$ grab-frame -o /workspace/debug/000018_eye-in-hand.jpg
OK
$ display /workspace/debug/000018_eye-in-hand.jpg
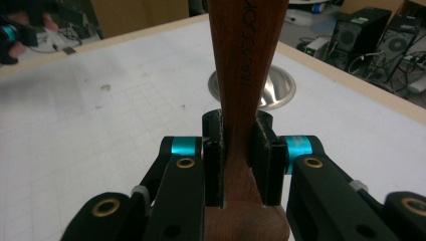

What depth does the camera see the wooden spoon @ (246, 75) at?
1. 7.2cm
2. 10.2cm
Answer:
1
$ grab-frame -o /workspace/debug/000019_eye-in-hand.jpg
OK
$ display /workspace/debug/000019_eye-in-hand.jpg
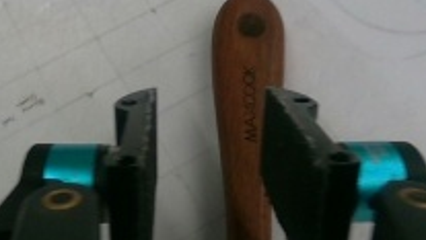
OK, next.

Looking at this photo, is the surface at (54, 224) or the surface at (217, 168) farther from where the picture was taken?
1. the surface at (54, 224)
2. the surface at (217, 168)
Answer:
2
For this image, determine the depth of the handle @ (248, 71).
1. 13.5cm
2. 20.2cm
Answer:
1
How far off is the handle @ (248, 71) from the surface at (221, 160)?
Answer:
2.8cm.
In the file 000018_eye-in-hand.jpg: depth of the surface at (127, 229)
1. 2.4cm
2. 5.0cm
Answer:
2
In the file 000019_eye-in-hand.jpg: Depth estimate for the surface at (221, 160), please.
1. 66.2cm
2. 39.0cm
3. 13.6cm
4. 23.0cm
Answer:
3
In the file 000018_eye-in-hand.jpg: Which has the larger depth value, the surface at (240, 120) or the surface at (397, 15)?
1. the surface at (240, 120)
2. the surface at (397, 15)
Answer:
2
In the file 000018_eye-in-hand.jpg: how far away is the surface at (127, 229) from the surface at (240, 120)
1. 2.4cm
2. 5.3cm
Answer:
2
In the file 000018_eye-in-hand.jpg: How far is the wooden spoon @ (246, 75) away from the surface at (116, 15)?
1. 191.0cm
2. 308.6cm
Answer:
1
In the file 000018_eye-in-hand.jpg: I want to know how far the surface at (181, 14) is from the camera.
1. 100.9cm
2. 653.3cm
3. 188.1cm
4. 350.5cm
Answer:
3
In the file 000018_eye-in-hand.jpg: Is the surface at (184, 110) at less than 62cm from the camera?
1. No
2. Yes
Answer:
2
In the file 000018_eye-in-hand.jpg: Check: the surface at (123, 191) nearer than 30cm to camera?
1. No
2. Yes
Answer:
2
